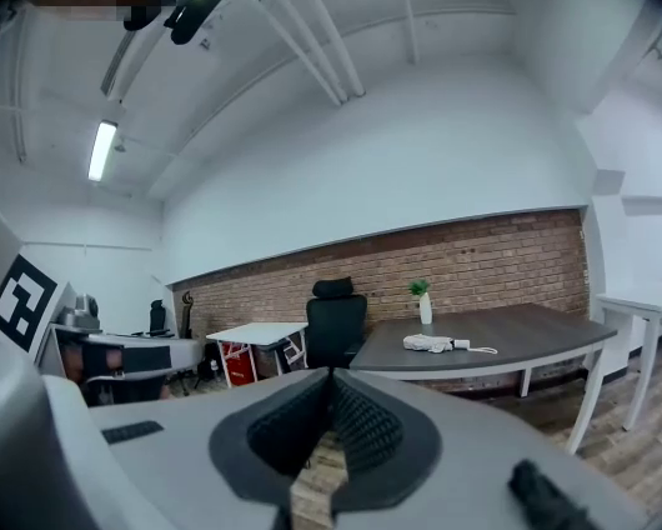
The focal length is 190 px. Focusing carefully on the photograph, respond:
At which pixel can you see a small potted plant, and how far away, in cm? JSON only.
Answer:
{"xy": [420, 293], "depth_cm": 114.2}

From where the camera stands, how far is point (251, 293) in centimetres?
206.3

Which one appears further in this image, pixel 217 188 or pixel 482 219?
pixel 217 188

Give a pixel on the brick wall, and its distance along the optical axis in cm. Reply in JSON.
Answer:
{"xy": [502, 270], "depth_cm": 110.9}

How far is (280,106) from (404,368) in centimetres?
271.3

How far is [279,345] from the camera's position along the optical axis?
1209 mm

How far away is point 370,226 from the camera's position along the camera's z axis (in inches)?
55.52

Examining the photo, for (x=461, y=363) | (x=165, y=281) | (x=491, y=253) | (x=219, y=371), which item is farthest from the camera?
(x=165, y=281)

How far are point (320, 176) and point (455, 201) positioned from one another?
1.11 meters

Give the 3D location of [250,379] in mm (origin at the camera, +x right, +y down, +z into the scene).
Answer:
(-900, 1264, 1795)

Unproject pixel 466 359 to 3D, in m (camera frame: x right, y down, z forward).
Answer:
(0.511, 0.347, 0.571)

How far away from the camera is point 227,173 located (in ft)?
7.16

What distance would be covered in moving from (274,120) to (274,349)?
7.967 feet

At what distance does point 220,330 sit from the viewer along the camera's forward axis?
2.29 m

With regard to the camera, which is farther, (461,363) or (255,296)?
(255,296)

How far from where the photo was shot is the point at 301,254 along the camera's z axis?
1.81 m

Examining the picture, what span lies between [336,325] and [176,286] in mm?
3319

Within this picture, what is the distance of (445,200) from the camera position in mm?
1196

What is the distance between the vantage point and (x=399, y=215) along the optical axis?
1328 mm
